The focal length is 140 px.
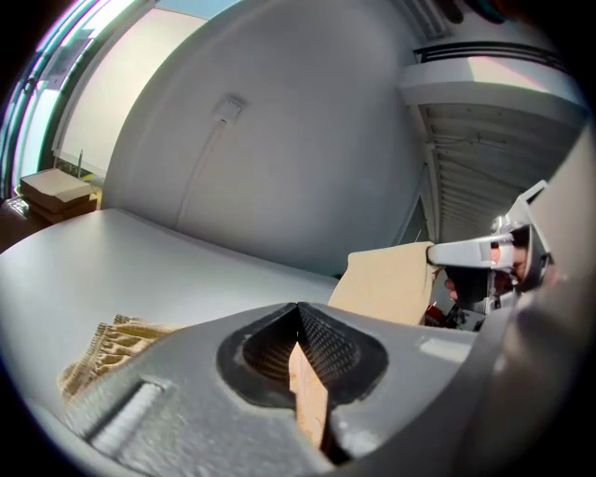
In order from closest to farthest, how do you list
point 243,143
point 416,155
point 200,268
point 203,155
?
point 200,268
point 203,155
point 243,143
point 416,155

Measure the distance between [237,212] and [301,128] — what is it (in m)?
0.484

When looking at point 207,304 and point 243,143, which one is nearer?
point 207,304

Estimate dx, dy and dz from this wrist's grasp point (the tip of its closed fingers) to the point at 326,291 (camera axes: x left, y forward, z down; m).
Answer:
(-0.126, 0.479, 0.198)

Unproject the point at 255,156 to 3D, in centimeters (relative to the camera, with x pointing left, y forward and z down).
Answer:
(16.8, 52.5, -32.1)

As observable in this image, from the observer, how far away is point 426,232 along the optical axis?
2942 mm

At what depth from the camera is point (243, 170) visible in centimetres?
52.3

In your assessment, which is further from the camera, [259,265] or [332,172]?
[332,172]

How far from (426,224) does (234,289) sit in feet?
13.193

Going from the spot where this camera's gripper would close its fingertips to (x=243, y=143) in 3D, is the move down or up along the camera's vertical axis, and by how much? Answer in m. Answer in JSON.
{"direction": "up", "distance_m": 0.419}

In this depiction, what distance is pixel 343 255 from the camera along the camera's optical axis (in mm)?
1048

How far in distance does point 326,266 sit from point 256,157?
32.34 inches

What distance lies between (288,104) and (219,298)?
76.3 centimetres

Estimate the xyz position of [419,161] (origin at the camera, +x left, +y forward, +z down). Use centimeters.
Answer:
(-146.0, 122.8, -86.5)

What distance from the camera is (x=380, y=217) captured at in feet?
3.727

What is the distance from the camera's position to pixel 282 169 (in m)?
0.596

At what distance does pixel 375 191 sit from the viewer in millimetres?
969

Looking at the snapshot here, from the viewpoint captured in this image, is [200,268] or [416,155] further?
[416,155]

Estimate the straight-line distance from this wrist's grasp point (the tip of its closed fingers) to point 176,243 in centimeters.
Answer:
47.8

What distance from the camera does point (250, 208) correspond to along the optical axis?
593 millimetres

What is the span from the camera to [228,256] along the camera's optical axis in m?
0.487

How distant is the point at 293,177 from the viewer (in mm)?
635

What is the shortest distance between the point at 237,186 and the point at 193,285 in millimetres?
410

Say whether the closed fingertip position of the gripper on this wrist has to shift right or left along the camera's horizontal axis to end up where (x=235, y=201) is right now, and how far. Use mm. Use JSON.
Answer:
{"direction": "left", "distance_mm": 263}

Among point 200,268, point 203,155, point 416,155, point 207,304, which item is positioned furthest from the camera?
point 416,155

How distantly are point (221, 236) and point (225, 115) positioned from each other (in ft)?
1.606

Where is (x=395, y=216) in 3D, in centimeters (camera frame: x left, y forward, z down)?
(-104.8, 129.8, -19.0)
